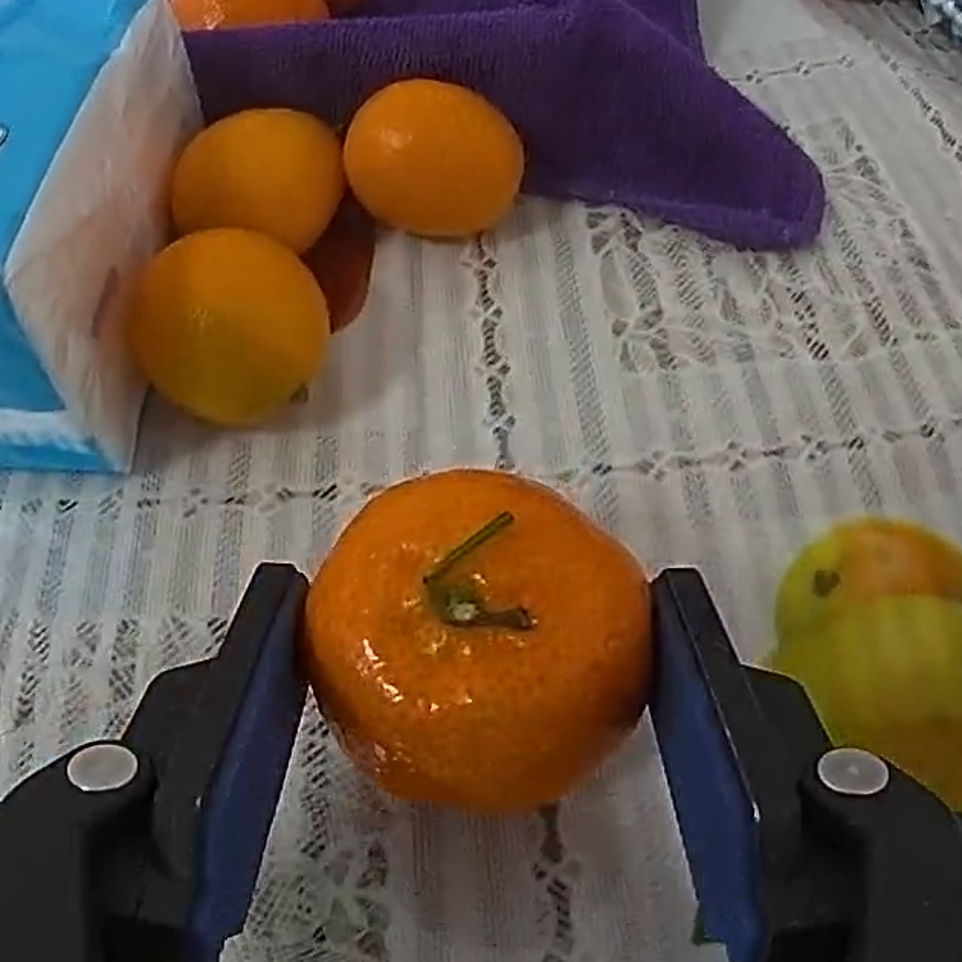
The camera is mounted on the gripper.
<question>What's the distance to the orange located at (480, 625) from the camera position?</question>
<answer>About 99 millimeters.</answer>
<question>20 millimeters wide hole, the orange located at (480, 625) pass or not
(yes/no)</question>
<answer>no</answer>
